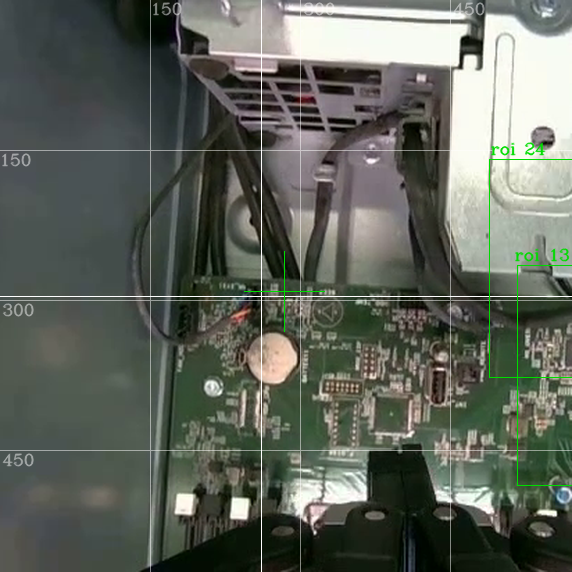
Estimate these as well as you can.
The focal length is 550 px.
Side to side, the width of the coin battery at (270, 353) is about 2.1 centimeters.
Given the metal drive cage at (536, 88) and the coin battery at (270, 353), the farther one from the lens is the coin battery.
